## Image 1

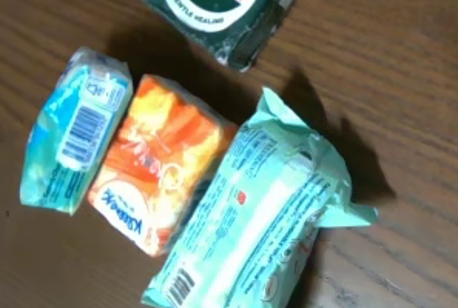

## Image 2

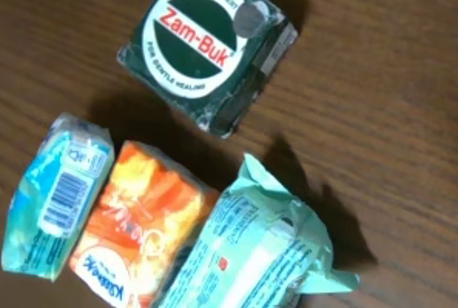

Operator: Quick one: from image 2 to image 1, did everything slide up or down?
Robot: up
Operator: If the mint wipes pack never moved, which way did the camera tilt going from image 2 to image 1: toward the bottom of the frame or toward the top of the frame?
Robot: toward the bottom of the frame
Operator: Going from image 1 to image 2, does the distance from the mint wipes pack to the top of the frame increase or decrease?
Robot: increase
